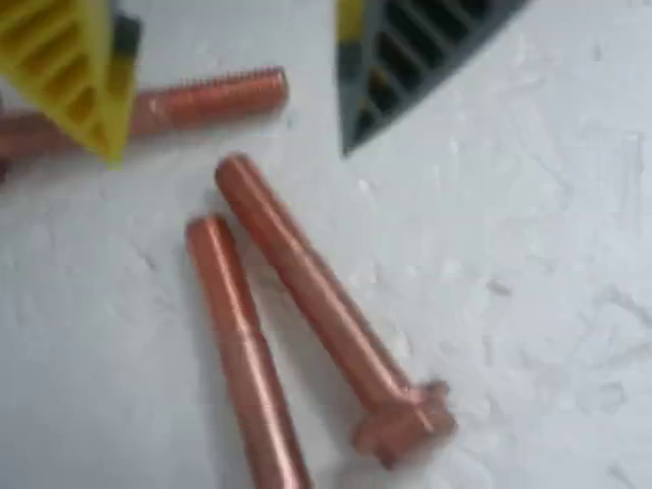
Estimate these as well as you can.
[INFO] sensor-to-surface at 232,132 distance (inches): 7.9
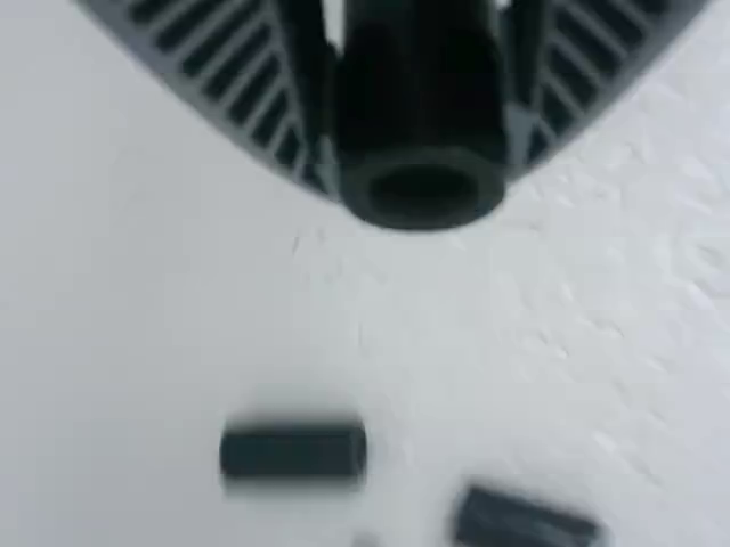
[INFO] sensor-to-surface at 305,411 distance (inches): 10.2
